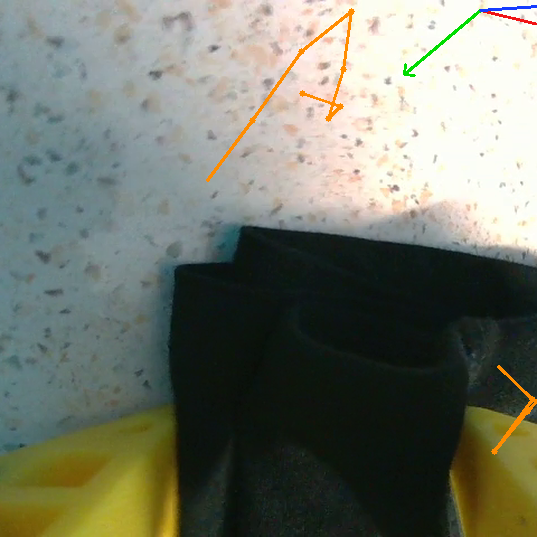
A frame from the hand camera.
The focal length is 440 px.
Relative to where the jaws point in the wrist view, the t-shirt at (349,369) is 2.2cm up.
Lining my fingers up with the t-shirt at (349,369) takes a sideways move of 0.5cm right.
